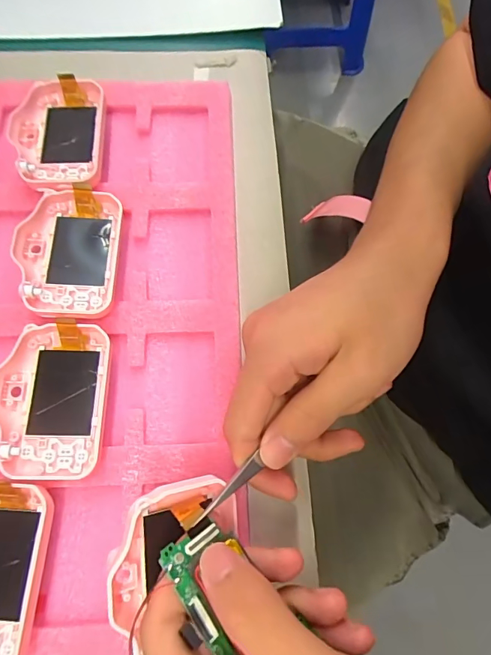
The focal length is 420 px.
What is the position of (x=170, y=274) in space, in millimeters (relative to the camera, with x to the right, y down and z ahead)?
(-49, -35, 278)

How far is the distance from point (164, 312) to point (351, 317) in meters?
0.12

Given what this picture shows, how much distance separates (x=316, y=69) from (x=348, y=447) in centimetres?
128.1

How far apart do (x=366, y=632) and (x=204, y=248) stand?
22.0 centimetres

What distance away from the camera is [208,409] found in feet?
0.84

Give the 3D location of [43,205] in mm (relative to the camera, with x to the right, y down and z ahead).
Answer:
(-130, -78, 267)

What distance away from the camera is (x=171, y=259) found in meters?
0.28

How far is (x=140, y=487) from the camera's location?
0.768ft

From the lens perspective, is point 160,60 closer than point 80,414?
No

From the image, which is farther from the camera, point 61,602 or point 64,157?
point 64,157

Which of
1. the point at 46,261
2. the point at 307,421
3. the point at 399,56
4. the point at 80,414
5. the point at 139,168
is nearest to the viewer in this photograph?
the point at 307,421

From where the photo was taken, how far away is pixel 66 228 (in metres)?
0.27

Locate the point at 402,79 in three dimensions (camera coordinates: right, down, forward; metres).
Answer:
(0.521, -0.828, 1.398)

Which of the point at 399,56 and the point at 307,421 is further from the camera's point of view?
the point at 399,56

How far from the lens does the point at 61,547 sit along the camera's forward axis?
230 mm

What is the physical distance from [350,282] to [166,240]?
0.445 ft

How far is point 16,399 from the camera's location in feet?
0.78

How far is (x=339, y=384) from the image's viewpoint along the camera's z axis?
0.650ft

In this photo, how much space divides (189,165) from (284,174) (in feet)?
0.59

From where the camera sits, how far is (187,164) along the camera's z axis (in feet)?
0.98

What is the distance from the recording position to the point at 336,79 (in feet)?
4.12

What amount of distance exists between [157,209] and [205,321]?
86mm

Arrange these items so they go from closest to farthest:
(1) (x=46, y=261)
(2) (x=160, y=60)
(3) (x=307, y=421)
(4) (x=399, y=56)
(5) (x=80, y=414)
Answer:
(3) (x=307, y=421), (5) (x=80, y=414), (1) (x=46, y=261), (2) (x=160, y=60), (4) (x=399, y=56)
